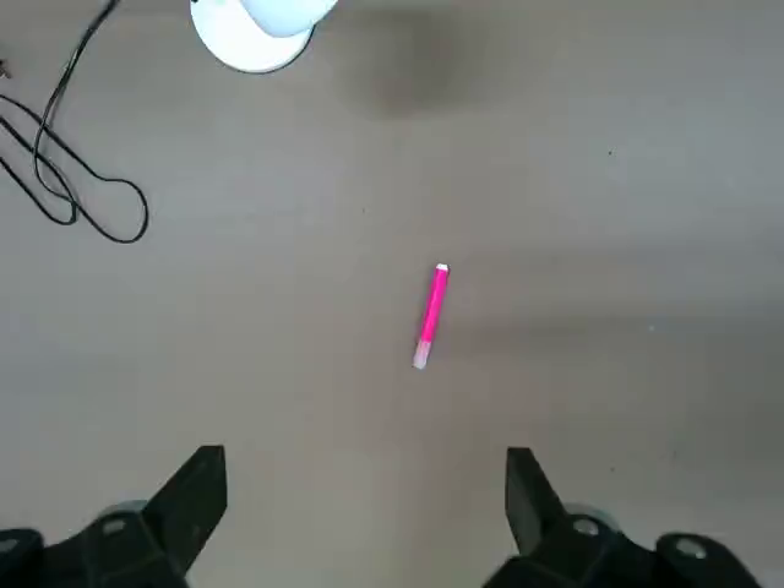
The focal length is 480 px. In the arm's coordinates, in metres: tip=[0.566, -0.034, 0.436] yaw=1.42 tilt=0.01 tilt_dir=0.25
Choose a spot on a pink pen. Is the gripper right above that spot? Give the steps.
Pink pen: pixel (442, 270)
Spot straight below the gripper: (391, 292)
Offset right in the image ≈ 0.062 m
Offset up in the image ≈ 0.029 m
Image right, in the arm's axes = (cos(yaw), sin(yaw)) = (cos(1.42), sin(1.42)) = (0.150, 0.989)
Image up, in the arm's axes = (-sin(yaw), cos(yaw)) = (-0.989, 0.150)
Move = offset right × image right + offset up × image up = 0.062 × (0.150, 0.989) + 0.029 × (-0.989, 0.150) = (-0.019, 0.066) m
Goal = tip + move = (0.566, -0.034) + (-0.019, 0.066) = (0.547, 0.032) m
Length of the move = √((-0.019)² + 0.066²) = 0.069 m
Lined up (within 0.02 m)? 0.069 ≥ 0.02, so no
